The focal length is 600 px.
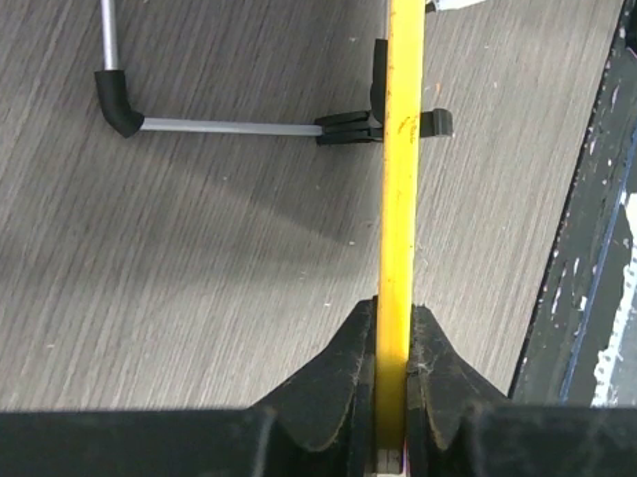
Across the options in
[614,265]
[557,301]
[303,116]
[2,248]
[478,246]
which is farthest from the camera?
[614,265]

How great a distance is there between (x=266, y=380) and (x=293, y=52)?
15.9cm

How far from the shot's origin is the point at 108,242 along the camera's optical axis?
0.251 meters

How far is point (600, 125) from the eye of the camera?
0.436 m

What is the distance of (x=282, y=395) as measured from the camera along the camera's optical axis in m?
0.089

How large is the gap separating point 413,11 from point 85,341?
203 millimetres

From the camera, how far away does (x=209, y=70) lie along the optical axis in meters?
0.266

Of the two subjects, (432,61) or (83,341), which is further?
(432,61)

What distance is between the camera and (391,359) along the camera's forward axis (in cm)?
10.3

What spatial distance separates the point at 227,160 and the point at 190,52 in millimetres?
47

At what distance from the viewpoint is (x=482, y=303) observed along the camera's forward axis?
0.380m

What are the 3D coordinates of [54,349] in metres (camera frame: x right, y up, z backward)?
(-0.101, -0.043, -0.244)

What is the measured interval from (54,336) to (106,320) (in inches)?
0.76

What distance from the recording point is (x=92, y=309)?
25.1cm

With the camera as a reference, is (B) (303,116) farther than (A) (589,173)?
No

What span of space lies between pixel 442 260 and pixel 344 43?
139 millimetres

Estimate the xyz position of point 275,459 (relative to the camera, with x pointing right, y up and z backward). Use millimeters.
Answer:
(-3, -14, -38)

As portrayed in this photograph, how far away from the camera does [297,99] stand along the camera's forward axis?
29.1cm

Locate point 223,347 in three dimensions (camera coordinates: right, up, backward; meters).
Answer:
(-0.043, -0.050, -0.283)

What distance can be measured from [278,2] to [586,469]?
27.9 centimetres

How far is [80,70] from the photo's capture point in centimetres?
23.9

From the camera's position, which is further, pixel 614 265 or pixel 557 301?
pixel 614 265

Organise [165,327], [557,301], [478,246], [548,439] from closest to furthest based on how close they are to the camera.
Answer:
[548,439] < [165,327] < [478,246] < [557,301]
